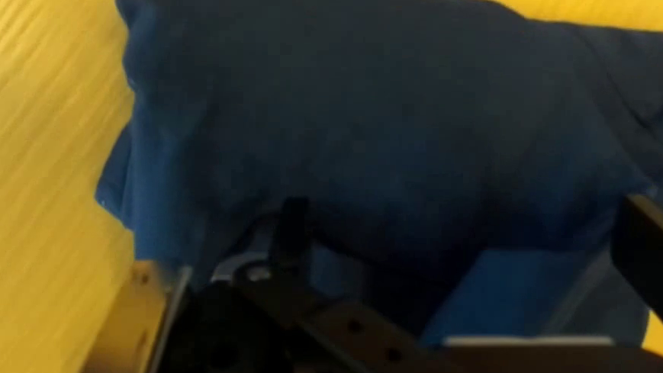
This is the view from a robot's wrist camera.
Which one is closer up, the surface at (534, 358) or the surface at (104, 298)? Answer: the surface at (534, 358)
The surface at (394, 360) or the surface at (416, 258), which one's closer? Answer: the surface at (394, 360)
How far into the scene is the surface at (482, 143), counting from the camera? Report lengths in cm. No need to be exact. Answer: approx. 19 cm
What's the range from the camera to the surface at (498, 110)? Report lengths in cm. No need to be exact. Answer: approx. 19 cm
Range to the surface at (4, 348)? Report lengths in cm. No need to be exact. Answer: approx. 19 cm
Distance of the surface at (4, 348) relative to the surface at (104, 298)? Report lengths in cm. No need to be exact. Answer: approx. 3 cm
